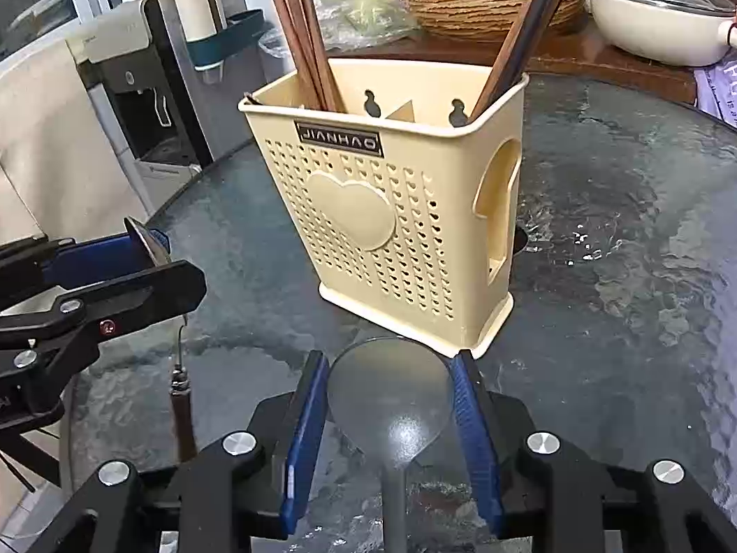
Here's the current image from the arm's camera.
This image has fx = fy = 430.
Looking at this photo, is the cream plastic utensil holder at column 402, row 205 or the brown chopstick at column 332, row 97 farther from where the picture was taken?
I'd go with the brown chopstick.
Do you know how wide the cream plastic utensil holder at column 402, row 205 is?
Approximately 135 mm.
